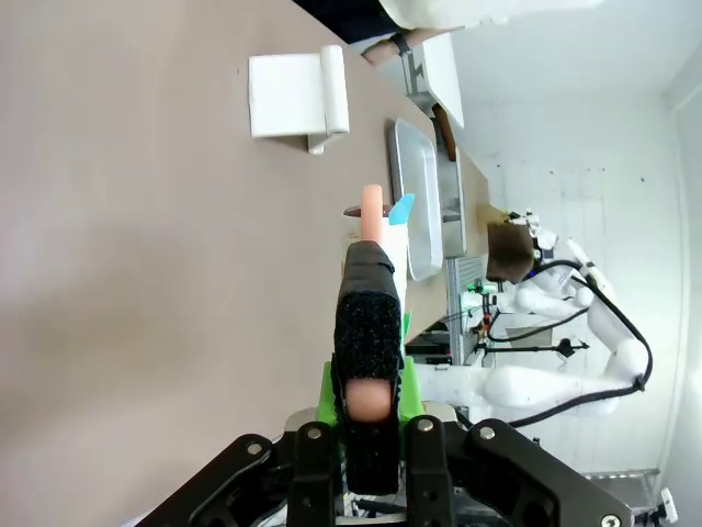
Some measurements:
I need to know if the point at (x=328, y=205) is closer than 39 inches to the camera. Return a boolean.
True
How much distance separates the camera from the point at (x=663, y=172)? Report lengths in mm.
Around 3102 millimetres.
